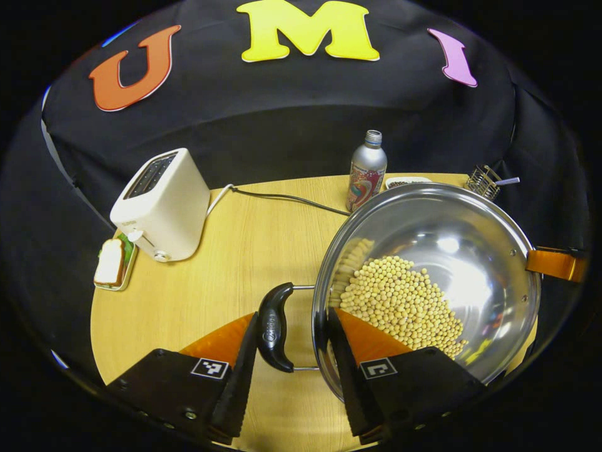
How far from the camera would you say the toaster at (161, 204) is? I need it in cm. ~26.5 cm
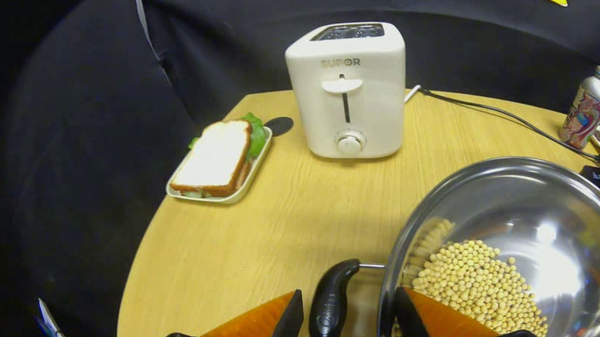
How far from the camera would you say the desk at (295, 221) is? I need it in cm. ~24.8 cm
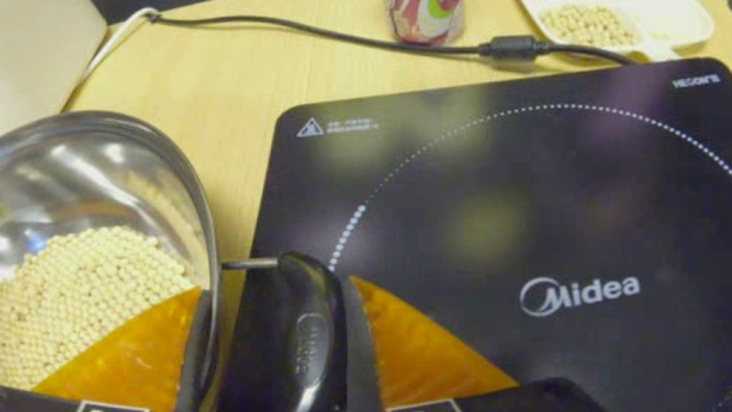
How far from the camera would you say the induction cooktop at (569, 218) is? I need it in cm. ~18.2 cm
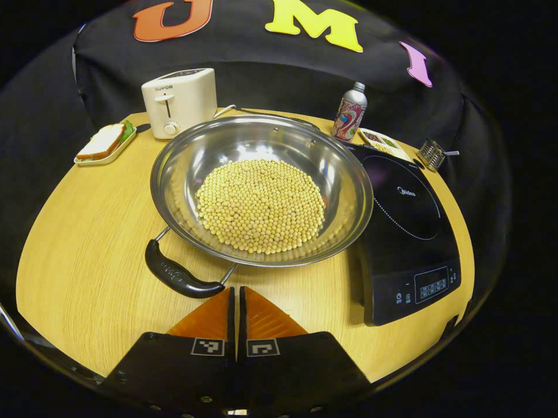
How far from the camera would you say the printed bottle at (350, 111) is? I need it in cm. ~36.6 cm
